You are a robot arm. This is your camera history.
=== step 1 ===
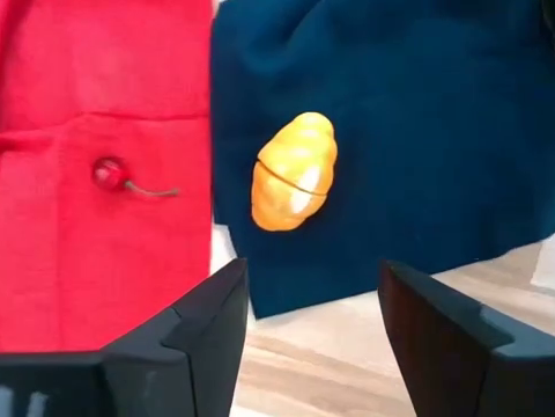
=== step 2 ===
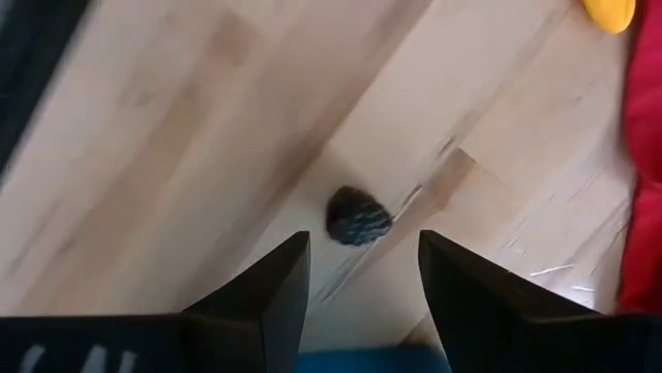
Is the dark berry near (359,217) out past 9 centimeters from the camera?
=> yes
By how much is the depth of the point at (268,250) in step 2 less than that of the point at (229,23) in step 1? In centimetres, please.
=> 8.1 centimeters
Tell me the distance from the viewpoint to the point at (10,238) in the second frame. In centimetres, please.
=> 13.7 centimeters
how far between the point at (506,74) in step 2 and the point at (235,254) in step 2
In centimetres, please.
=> 13.4 centimeters
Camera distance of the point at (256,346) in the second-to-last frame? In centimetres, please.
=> 25.1 centimeters
